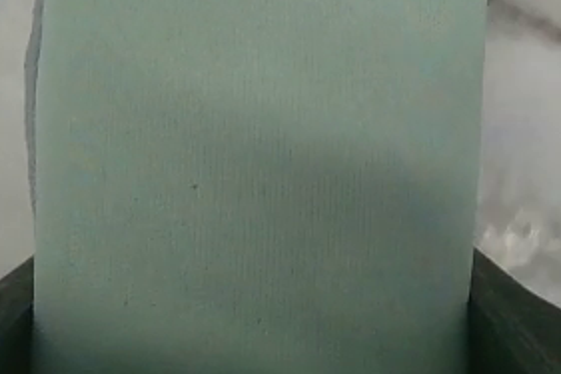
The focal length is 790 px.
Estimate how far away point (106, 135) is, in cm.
9.9
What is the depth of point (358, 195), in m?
0.101
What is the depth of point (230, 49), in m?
0.100
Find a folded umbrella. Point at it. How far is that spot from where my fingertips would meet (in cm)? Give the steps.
Where the fingertips would meet: at (264, 250), depth ≈ 14.9 cm
Folded umbrella: at (262, 23), depth ≈ 10.1 cm
Forward = object depth - fingertip depth = 10.1 - 14.9 = -4.8 cm
Right of the fingertips ≈ 0.2 cm
Down from the fingertips ≈ -3.5 cm
Straight-line distance = √(forward² + right² + down²) = √((-4.8)² + 0.2² + (-3.5)²) = 5.9 cm
